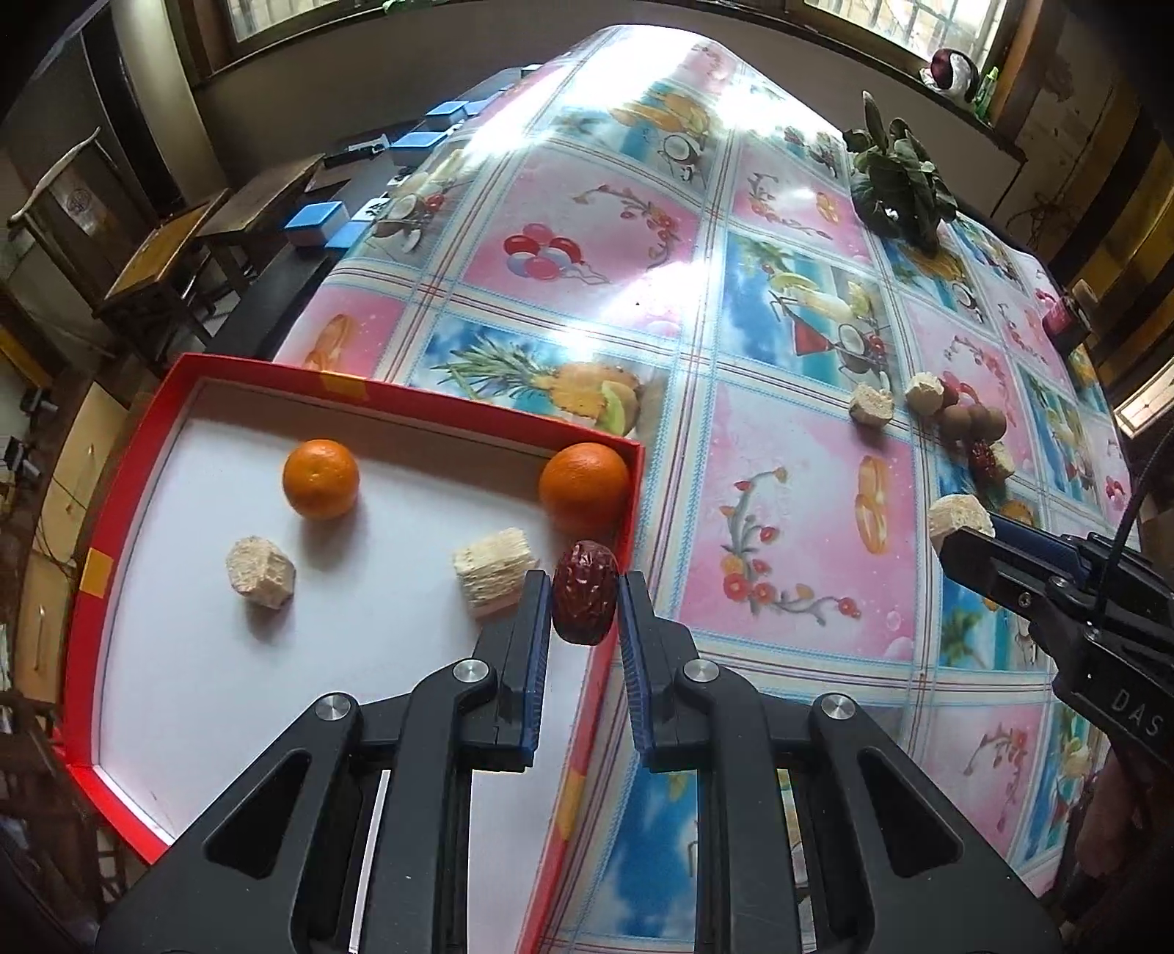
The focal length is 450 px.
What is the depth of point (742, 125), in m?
0.30
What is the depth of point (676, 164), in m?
0.27
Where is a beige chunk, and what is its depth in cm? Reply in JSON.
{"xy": [258, 568], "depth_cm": 14.4}
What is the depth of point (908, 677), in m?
0.16
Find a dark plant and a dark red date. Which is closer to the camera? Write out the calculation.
Dark plant: at (902, 197), depth ~ 27.7 cm
Dark red date: at (585, 574), depth ~ 11.6 cm
Compare the depths: 11.6 < 27.7
Closer: dark red date
